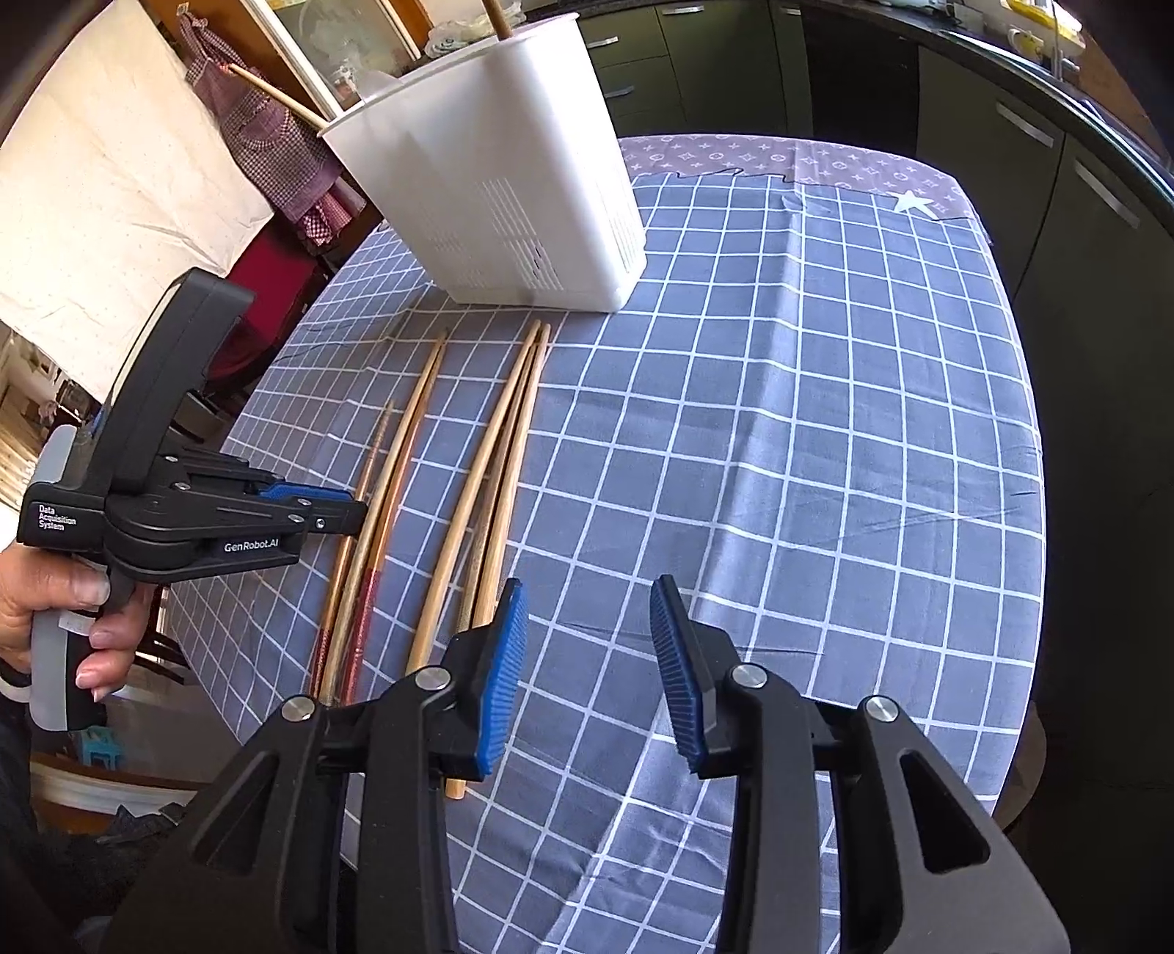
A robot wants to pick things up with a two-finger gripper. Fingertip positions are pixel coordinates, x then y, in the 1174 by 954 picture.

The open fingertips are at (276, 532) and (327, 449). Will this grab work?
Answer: Yes

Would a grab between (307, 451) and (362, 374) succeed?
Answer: No

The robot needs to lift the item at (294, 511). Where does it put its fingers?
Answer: [[274, 468], [313, 553]]

